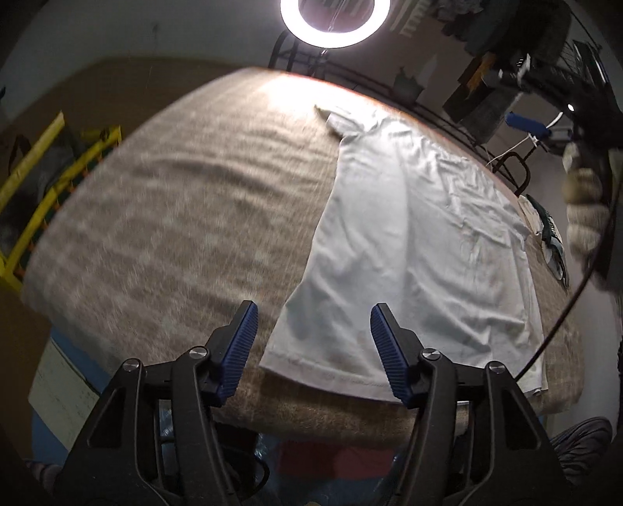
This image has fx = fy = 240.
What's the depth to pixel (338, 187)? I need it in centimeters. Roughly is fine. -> 26 centimeters
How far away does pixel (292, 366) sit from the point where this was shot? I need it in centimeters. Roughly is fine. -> 14 centimeters
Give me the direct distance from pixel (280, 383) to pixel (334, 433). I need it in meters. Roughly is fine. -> 0.05 meters
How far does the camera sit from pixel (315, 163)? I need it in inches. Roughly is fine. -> 11 inches
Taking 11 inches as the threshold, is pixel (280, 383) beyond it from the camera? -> no
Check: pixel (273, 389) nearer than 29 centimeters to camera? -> yes
